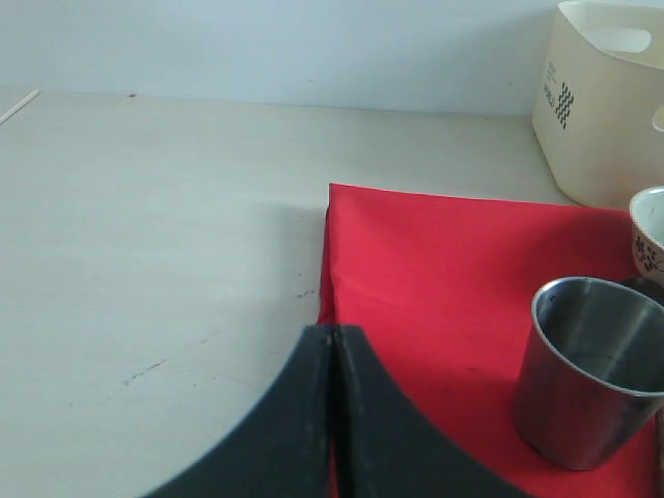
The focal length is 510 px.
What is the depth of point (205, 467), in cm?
6.4
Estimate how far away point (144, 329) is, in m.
0.34
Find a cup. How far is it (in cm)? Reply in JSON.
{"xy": [597, 363], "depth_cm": 29.8}
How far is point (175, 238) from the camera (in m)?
0.43
